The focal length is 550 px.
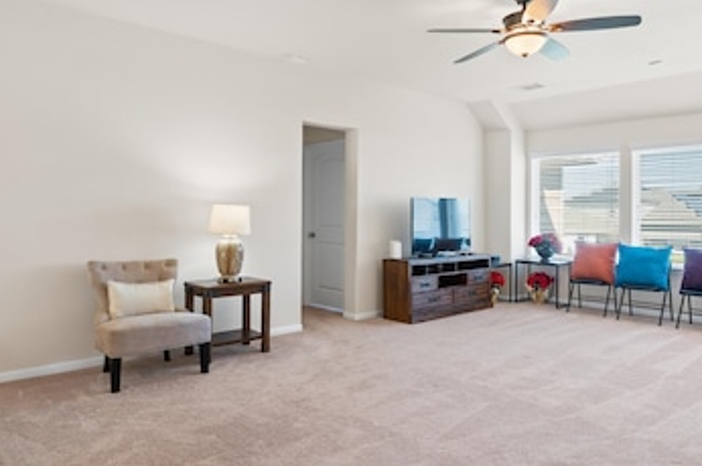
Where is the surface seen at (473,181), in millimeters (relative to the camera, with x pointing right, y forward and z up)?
(1708, 7737, 736)

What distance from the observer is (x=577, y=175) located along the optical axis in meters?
7.60

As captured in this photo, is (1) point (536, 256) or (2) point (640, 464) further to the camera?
(1) point (536, 256)

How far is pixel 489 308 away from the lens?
6.98 metres

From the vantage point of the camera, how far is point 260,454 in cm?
283

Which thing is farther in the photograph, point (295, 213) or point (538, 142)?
point (538, 142)

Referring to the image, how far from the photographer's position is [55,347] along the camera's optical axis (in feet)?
13.4

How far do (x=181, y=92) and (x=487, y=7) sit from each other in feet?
8.47

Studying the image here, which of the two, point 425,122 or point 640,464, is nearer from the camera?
point 640,464

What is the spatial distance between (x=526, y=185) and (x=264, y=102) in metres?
4.38

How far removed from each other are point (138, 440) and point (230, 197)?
8.21ft

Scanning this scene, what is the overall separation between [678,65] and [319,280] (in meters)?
4.63

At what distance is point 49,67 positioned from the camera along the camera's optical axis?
13.0ft

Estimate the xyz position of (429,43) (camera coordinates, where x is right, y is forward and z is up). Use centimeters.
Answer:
(69, 482, 168)

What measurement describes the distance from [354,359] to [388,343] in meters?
0.64

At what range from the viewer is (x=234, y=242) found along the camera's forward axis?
15.2 feet

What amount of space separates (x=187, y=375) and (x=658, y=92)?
5.81 metres

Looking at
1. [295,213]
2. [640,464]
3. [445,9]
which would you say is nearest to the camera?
[640,464]

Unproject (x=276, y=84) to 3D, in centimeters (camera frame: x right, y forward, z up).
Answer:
(-73, 535, 147)

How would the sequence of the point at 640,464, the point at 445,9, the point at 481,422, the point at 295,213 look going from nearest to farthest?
the point at 640,464 → the point at 481,422 → the point at 445,9 → the point at 295,213

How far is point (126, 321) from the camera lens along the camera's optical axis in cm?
380

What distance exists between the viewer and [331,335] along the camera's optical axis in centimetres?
548

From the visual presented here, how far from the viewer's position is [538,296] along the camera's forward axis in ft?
24.3
